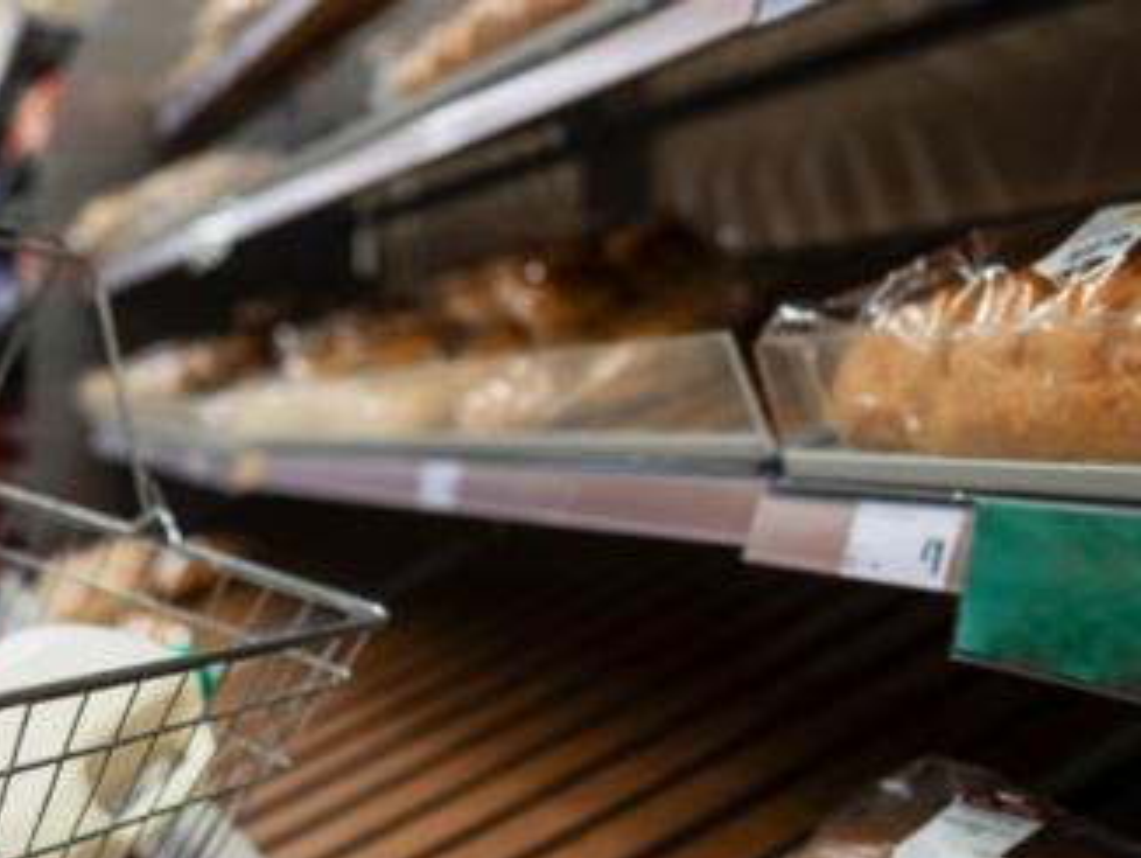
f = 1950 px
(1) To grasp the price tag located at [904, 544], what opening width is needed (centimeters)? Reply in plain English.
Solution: The real width of the price tag located at [904, 544] is roughly 6.1 cm.
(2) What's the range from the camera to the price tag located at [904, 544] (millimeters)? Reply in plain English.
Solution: From where the picture was taken, the price tag located at [904, 544] is about 1053 mm away.
